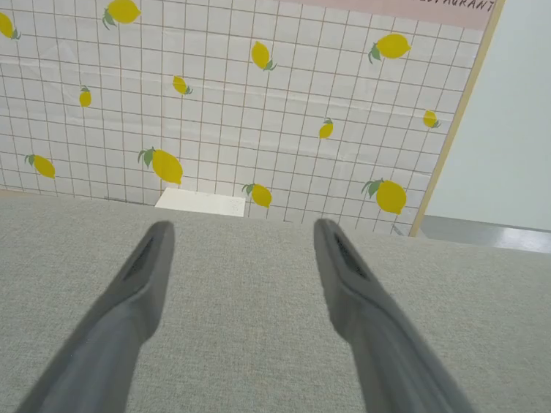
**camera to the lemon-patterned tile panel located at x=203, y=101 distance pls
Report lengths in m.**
About 0.82 m.

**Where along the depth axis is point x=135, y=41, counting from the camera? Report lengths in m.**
About 0.75 m.

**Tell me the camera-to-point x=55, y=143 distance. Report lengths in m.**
About 0.85 m.

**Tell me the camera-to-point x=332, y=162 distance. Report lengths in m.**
About 0.91 m.

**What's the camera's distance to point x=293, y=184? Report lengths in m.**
About 0.93 m.

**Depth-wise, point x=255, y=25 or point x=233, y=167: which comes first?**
Point x=255, y=25.

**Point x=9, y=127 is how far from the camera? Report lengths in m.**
About 0.82 m.

